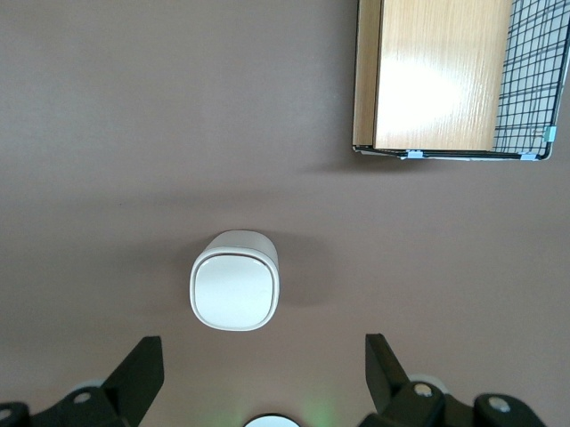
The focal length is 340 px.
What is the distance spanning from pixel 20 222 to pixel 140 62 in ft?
1.204

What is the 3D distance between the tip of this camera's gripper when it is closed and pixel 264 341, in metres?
0.562

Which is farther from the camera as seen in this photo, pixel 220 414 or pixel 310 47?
pixel 220 414

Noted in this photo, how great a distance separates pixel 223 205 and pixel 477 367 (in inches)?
23.97

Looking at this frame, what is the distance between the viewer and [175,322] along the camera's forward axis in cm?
66.8

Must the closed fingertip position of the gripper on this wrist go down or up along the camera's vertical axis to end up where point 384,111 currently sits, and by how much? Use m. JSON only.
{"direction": "up", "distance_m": 0.188}

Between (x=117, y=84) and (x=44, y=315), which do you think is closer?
(x=117, y=84)

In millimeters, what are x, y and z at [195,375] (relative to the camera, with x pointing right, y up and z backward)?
(-190, -329, -693)

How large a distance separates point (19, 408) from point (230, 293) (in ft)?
1.378

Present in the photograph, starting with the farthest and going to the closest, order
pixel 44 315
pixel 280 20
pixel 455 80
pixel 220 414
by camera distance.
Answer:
pixel 220 414
pixel 44 315
pixel 280 20
pixel 455 80

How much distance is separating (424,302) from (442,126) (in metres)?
0.364

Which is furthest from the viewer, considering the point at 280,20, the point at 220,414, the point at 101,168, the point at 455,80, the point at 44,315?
the point at 220,414

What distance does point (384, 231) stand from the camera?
63.4 cm

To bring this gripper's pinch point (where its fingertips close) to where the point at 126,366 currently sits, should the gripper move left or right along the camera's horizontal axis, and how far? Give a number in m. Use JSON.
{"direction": "left", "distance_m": 0.044}

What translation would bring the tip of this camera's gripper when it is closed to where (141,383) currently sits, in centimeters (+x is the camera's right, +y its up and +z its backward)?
(-4.2, -0.6, 3.6)

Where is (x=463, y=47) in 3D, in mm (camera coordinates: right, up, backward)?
(224, 214, -435)

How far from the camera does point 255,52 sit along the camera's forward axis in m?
0.567

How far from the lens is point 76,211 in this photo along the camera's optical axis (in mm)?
620

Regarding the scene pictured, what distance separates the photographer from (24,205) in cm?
61.6

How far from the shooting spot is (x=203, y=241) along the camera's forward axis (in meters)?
0.635

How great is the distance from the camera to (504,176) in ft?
2.017

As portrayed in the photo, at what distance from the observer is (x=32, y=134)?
59.0cm

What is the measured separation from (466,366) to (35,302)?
2.840 feet

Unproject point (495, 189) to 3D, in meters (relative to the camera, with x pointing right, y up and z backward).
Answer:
(0.376, 0.044, -0.620)

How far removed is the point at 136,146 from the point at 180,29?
0.208 meters

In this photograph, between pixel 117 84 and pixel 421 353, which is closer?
pixel 117 84

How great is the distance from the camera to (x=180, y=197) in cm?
61.7
